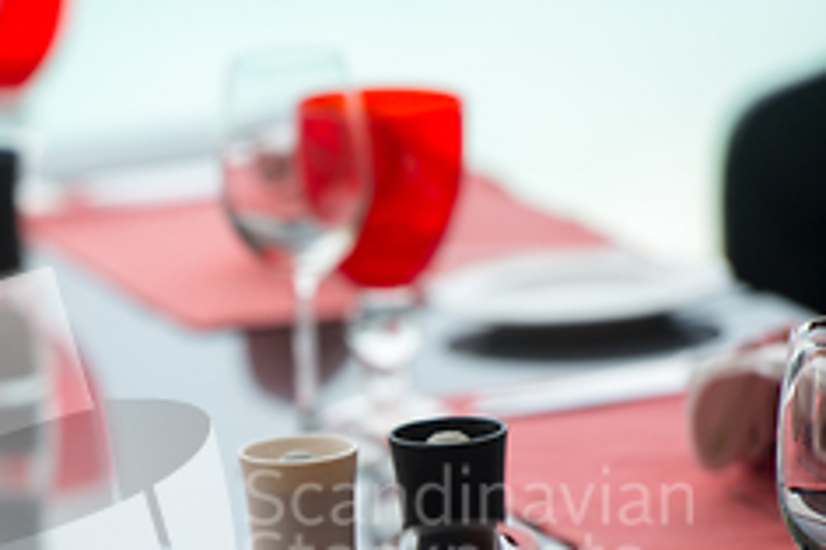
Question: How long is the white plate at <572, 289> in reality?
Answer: 178 millimetres

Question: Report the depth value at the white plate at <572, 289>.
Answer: 2153 millimetres

